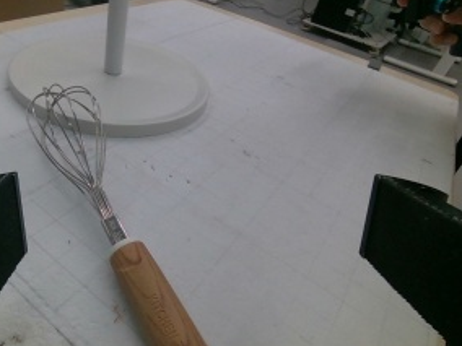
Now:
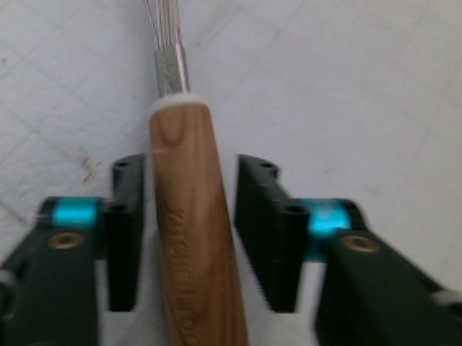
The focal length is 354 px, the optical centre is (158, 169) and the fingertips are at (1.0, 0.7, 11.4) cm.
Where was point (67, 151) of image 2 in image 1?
[104, 301]
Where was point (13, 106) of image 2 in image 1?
[73, 269]
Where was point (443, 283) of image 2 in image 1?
out of view
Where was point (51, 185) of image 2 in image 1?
[93, 323]
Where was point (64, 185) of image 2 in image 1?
[101, 323]
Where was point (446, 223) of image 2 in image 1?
out of view
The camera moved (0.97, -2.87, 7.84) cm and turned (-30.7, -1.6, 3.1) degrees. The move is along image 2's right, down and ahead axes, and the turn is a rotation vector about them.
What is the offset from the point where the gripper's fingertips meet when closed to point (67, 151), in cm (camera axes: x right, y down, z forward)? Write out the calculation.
In image 1: (104, 301)
Lens distortion: small
With the camera's turn undone = (104, 301) rotated by (30.7, 1.6, -3.1) degrees = (118, 107)
Parallax in x = 118 - 67 = 51 px
Pixels from centre = 118 - 158 = -40 px
Depth = (focal length · move right - pixels from centre · move ahead) / parallax = (354 · 0.97 - (-40) · 7.84) / 51 = (343.38 - (-313.6)) / 51 = 656.98 / 51 = 12.9 cm
Right of the camera = (x - centre x) · depth / focal length = (67 - 158) · 12.9 / 354 = -3.3 cm
Down from the camera = (y - centre y) · depth / focal length = (151 - 169) · 12.9 / 354 = -0.7 cm
From the fingertips = (right, down, depth) - fingertips = (-3.3, -0.7, 12.9) - (1.0, 0.7, 11.4) = (-4.3, -1.4, 1.5) cm
Between the fingers? no
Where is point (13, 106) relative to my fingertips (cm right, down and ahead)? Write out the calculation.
In image 1: (73, 269)
Lens distortion: small
With the camera's turn undone = (73, 269) rotated by (30.7, 1.6, -3.1) degrees = (84, 79)
Parallax in x = 84 - 13 = 71 px
Pixels from centre = 84 - 158 = -74 px
Depth = (focal length · move right - pixels from centre · move ahead) / parallax = (354 · 0.97 - (-74) · 7.84) / 71 = (343.38 - (-580.16)) / 71 = 923.54 / 71 = 13.0 cm
Right of the camera = (x - centre x) · depth / focal length = (13 - 158) · 13.0 / 354 = -5.3 cm
Down from the camera = (y - centre y) · depth / focal length = (106 - 169) · 13.0 / 354 = -2.3 cm
From the fingertips = (right, down, depth) - fingertips = (-5.3, -2.3, 13.0) - (1.0, 0.7, 11.4) = (-6.3, -3.0, 1.6) cm
Between the fingers? no
